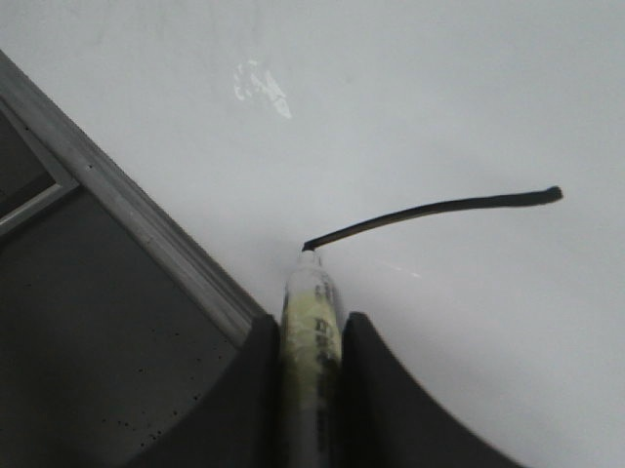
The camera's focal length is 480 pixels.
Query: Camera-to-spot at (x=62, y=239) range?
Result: The scene depth at the spot at (x=62, y=239) is 121.6 cm.
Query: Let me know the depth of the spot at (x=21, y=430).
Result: Relative to the camera, the spot at (x=21, y=430) sits at a depth of 98.5 cm.
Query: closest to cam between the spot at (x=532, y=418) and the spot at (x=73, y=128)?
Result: Of the spot at (x=532, y=418) and the spot at (x=73, y=128), the lower depth value goes to the spot at (x=532, y=418).
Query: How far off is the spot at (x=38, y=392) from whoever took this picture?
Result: Relative to the camera, the spot at (x=38, y=392) sits at a depth of 102.7 cm.
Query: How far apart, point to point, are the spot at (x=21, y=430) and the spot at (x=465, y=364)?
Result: The vector from the spot at (x=21, y=430) to the spot at (x=465, y=364) has a length of 111.6 cm.
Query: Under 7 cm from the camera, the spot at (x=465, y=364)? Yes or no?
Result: No
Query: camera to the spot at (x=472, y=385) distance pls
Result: The depth of the spot at (x=472, y=385) is 16.1 cm.
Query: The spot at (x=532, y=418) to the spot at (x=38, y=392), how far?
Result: The distance separating the spot at (x=532, y=418) and the spot at (x=38, y=392) is roughly 113.5 cm.
